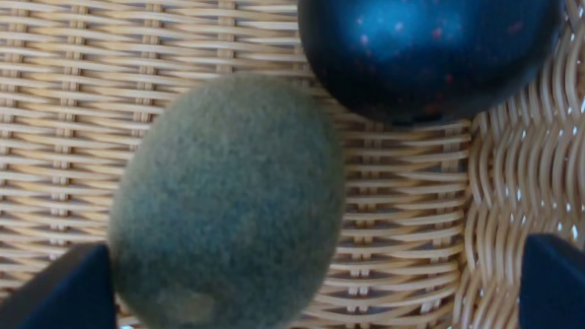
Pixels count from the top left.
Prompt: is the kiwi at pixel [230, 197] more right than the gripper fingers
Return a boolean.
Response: False

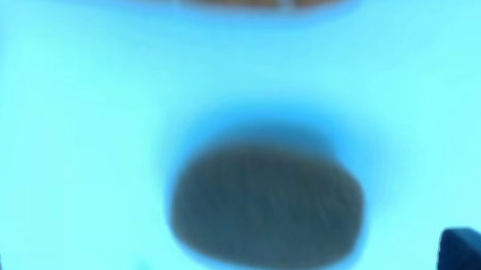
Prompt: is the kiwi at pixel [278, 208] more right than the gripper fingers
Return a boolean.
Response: True

